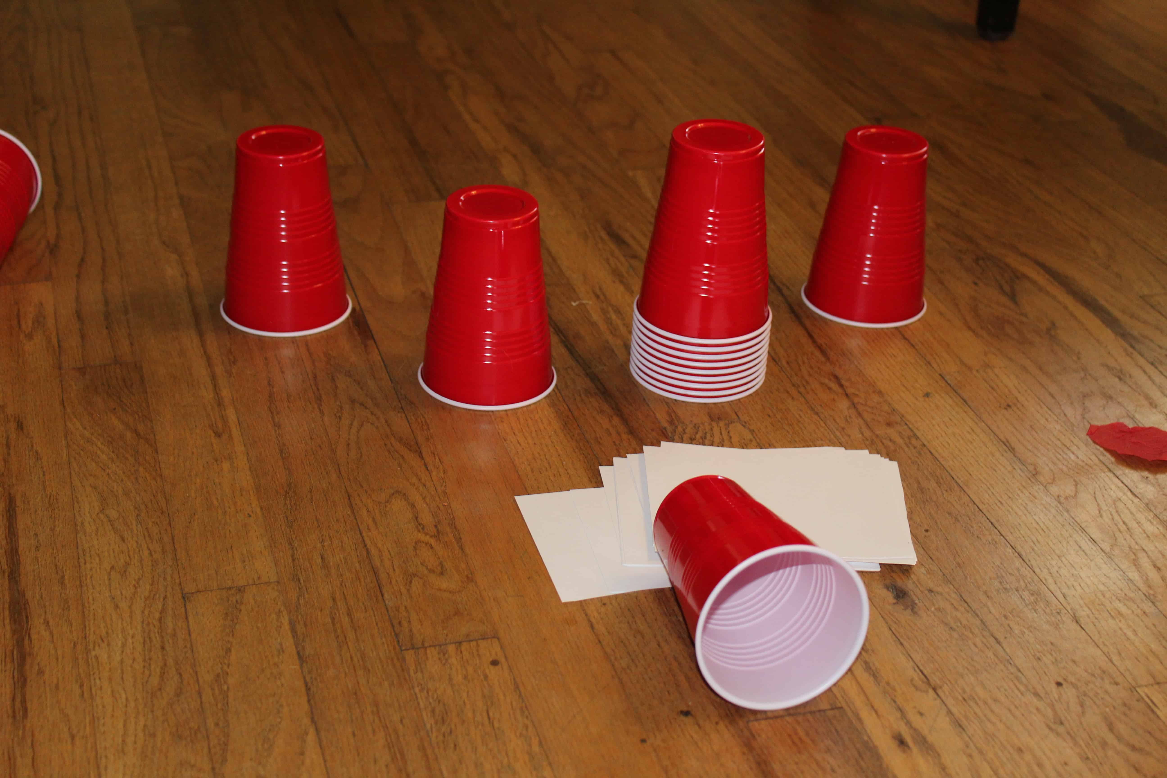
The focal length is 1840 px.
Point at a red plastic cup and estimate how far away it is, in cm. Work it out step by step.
Position in the image: (758, 595)
Edge pixels: (676, 488), (825, 688)
Size in pixels = sqrt((825 - 676)^2 + (688 - 488)^2) = 249 px
Physical size ≈ 13.4 cm
Distance = focal length * physical size / size in pixels = 1840 * 13.4 / 249 = 99.0 cm
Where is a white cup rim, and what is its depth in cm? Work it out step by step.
Position in the image: (819, 686)
Edge pixels: (705, 681), (857, 576)
Size in pixels = sqrt((857 - 705)^2 + (681 - 576)^2) = 185 px
Physical size ≈ 9.6 cm
Distance = focal length * physical size / size in pixels = 1840 * 9.6 / 185 = 95.5 cm
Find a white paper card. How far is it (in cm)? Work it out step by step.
Position in the image: (563, 545)
Edge pixels: (537, 495), (589, 597)
Size in pixels = sqrt((589 - 537)^2 + (597 - 495)^2) = 114 px
Physical size ≈ 6.7 cm
Distance = focal length * physical size / size in pixels = 1840 * 6.7 / 114 = 108.1 cm
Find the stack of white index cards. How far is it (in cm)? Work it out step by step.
Position in the image: (770, 475)
Edge pixels: (529, 527), (900, 492)
Size in pixels = sqrt((900 - 529)^2 + (527 - 492)^2) = 373 px
Physical size ≈ 22.4 cm
Distance = focal length * physical size / size in pixels = 1840 * 22.4 / 373 = 110.5 cm
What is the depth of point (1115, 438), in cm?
118.3
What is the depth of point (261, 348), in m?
1.247
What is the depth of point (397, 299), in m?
1.329
